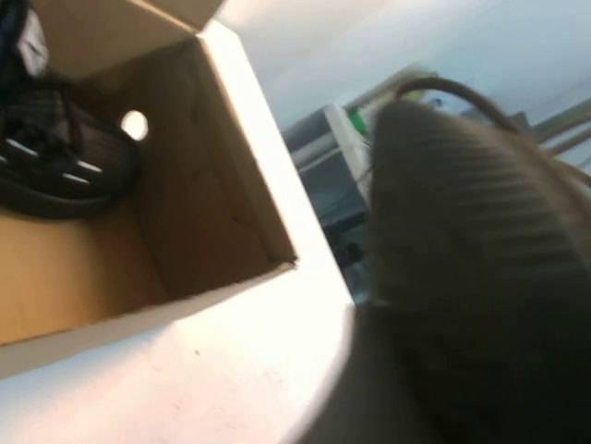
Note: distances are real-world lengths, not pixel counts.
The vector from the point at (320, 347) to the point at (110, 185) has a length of 38 cm.
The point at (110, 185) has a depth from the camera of 43 cm.
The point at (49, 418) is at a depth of 35 cm.
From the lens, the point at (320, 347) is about 72 cm away.
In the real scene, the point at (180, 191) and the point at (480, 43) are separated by 122 cm, point to point.
